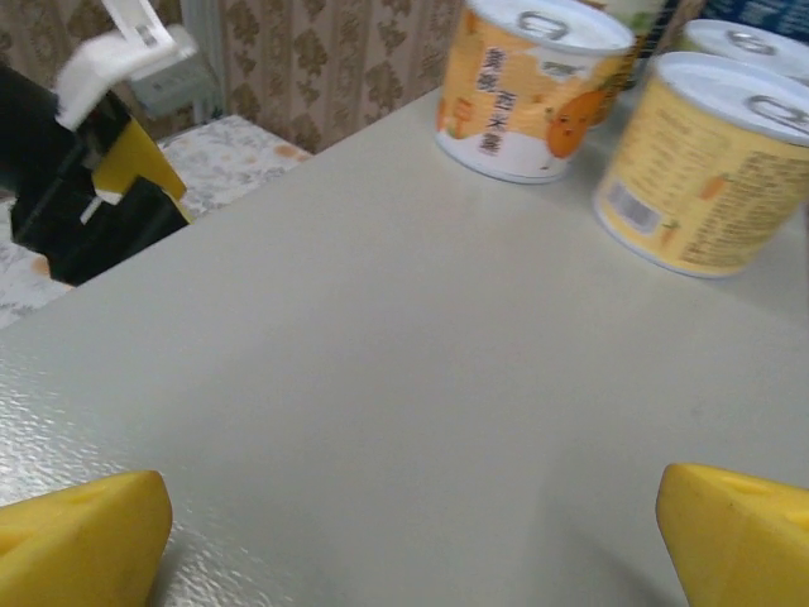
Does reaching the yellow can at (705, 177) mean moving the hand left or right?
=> right
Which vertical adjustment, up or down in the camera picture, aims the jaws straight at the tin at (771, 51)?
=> up
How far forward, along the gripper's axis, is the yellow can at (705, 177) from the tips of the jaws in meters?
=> 0.109 m
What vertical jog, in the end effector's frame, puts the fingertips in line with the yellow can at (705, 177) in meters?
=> up 0.038 m
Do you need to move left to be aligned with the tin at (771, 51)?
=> no
